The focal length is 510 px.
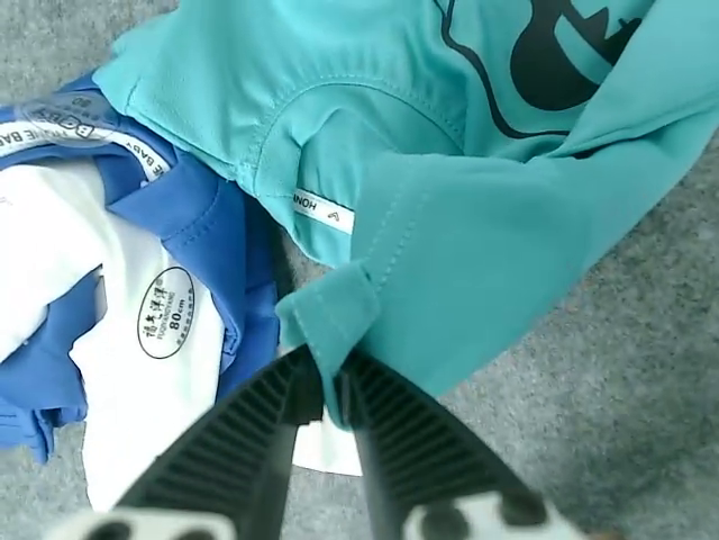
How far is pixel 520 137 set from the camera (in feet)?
0.68

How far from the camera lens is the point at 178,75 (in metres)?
0.18

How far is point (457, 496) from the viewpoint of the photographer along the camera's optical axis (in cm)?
8.1

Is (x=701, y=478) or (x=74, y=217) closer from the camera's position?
(x=74, y=217)

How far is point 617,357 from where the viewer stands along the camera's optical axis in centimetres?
22.6

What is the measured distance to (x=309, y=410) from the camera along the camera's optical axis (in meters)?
0.12

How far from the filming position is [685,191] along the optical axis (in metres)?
0.21

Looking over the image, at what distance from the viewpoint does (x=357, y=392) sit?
110 millimetres

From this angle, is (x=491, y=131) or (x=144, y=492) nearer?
(x=144, y=492)

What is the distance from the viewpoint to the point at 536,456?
0.24m

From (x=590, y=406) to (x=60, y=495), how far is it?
0.923ft

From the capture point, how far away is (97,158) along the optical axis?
0.18 m

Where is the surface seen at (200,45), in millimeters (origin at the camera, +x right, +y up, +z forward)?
(-56, 80, 181)

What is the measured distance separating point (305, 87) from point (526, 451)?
0.617 feet

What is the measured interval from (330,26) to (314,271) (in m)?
0.10

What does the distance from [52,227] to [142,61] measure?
0.07 m

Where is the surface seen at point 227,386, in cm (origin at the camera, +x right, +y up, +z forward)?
(-5.2, -4.6, 20.2)

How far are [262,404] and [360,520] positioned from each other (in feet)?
0.59

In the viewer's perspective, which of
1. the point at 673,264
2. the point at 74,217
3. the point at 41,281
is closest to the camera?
the point at 74,217

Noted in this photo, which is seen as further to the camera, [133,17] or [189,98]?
[133,17]

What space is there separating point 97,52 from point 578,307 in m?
0.25

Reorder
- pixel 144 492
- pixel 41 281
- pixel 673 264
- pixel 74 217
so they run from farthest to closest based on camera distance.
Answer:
pixel 673 264, pixel 41 281, pixel 74 217, pixel 144 492

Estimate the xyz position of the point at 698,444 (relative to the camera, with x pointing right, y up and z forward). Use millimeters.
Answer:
(152, -77, 226)
